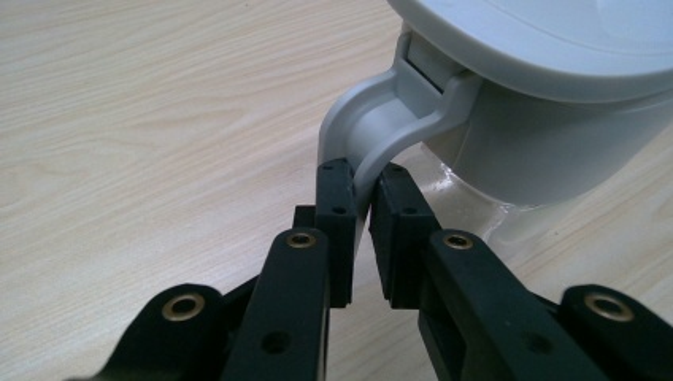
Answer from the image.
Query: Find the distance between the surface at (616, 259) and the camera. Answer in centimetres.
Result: 16 cm
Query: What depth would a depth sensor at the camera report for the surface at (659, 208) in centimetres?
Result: 18 cm
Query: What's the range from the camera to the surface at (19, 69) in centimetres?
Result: 24 cm
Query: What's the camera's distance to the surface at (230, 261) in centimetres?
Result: 16 cm
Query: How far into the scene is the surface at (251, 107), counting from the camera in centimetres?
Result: 22 cm
